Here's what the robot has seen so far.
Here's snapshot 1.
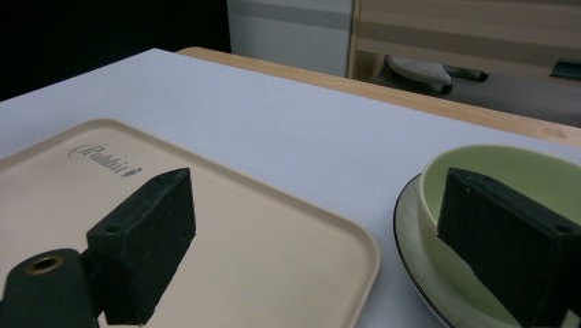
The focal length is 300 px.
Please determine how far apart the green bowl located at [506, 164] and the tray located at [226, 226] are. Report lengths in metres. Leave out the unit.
0.212
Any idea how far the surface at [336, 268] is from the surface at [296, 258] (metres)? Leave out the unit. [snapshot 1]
0.029
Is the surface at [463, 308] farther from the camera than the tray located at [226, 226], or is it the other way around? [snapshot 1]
tray located at [226, 226]
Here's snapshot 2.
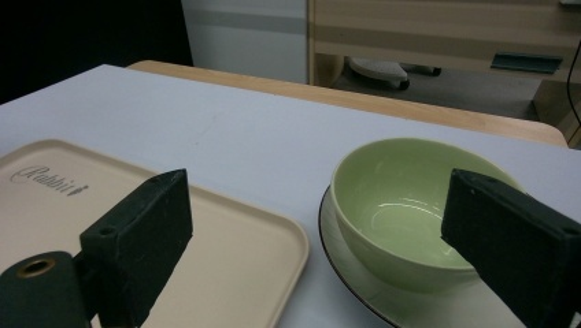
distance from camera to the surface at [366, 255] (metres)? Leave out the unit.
0.173
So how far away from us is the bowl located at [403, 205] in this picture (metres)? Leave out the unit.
0.246
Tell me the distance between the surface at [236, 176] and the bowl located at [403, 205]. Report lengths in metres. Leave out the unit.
0.165
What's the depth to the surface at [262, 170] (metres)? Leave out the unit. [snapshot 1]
0.298
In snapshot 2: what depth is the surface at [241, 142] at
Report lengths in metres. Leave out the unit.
0.363
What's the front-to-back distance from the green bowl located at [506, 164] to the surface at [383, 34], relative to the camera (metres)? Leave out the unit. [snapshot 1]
1.047
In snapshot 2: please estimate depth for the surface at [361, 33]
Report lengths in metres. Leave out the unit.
1.254
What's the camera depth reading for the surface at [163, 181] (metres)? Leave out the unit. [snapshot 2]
0.085
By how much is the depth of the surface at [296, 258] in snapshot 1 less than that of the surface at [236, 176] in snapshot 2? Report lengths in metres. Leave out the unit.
0.096
